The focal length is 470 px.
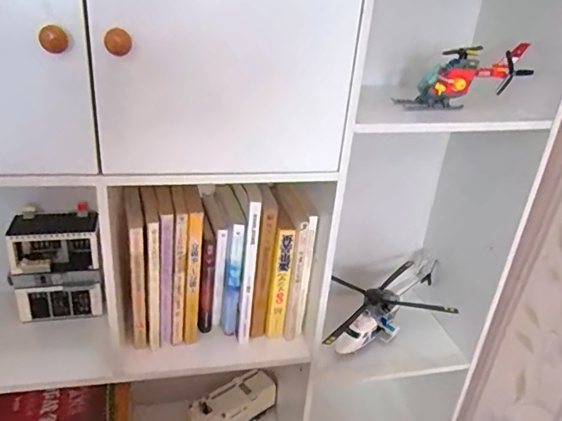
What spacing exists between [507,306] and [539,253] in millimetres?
110

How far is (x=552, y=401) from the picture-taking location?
715 millimetres

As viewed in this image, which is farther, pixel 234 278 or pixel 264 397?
pixel 264 397

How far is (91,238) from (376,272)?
564 millimetres

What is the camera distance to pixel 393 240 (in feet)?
3.152

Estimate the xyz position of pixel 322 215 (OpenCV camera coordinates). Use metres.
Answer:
(0.060, 0.008, 0.696)

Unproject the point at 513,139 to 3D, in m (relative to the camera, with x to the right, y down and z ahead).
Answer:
(0.395, -0.121, 0.813)

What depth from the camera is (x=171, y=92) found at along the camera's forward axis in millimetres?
578

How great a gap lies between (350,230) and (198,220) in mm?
358

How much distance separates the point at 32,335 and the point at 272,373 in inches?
19.48

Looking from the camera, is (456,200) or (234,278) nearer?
(234,278)

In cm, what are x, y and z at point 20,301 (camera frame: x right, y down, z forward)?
(-41.9, 14.7, 75.3)

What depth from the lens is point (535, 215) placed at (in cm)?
72.3

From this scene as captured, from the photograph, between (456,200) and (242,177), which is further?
(456,200)

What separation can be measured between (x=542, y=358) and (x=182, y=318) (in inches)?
21.76

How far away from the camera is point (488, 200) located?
87.8cm

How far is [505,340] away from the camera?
788mm

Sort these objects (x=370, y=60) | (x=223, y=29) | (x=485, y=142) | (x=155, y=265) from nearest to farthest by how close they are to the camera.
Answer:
(x=223, y=29) → (x=155, y=265) → (x=370, y=60) → (x=485, y=142)

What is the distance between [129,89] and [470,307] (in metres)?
0.738

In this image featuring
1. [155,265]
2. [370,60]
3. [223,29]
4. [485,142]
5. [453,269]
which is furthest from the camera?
[453,269]

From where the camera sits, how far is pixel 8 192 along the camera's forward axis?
0.756 m

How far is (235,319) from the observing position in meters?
0.762

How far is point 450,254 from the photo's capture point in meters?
0.937
